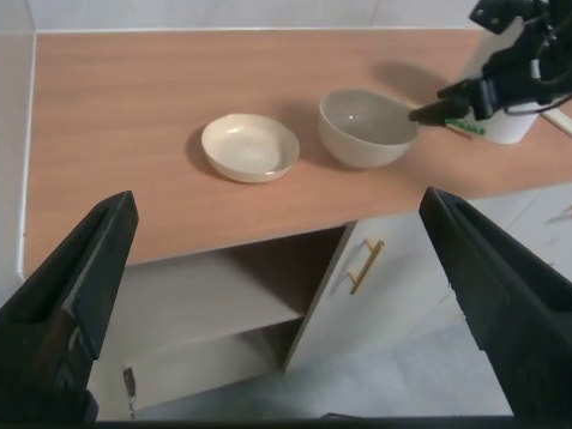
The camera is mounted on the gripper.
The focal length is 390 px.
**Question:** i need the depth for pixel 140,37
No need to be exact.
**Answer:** Maybe 81 cm.

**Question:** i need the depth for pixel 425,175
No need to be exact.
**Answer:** Maybe 65 cm.

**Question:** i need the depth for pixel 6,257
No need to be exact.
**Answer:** Maybe 33 cm.

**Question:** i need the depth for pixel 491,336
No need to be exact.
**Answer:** Maybe 9 cm.

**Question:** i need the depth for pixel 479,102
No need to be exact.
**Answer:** Maybe 49 cm.

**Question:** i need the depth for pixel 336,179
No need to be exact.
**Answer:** Maybe 59 cm.

